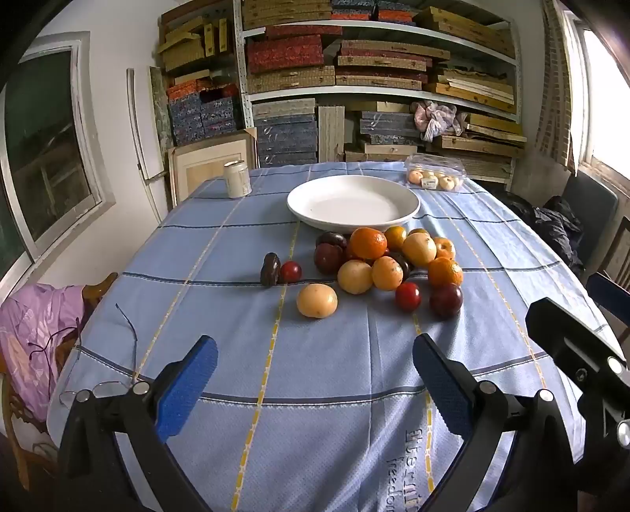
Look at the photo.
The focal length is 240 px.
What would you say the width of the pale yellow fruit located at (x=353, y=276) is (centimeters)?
It measures about 4.1 cm.
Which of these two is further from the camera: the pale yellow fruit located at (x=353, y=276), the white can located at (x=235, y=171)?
That would be the white can.
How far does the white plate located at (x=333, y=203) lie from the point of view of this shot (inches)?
19.2 in, roughly.
